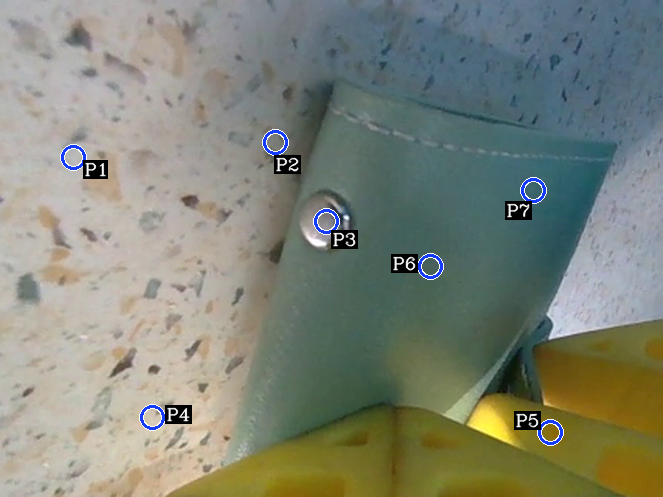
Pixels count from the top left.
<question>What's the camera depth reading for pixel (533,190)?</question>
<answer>The camera is 9.2cm from pixel (533,190).</answer>
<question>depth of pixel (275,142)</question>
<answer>7.0cm from the camera.</answer>
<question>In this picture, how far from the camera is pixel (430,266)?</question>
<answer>It's roughly 8.1cm from the lens.</answer>
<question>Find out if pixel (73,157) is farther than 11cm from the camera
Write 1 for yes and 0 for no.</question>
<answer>0</answer>
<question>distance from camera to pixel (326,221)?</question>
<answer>The camera is 6.8cm from pixel (326,221).</answer>
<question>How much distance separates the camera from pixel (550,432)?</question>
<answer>Approximately 9.5cm.</answer>
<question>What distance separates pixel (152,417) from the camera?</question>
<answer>Around 7.5cm.</answer>
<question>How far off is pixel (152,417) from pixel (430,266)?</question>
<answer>3.9cm</answer>
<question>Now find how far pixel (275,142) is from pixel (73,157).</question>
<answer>Straight line: 2.3cm.</answer>
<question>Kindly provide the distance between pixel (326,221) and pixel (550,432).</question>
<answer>About 5.5cm.</answer>
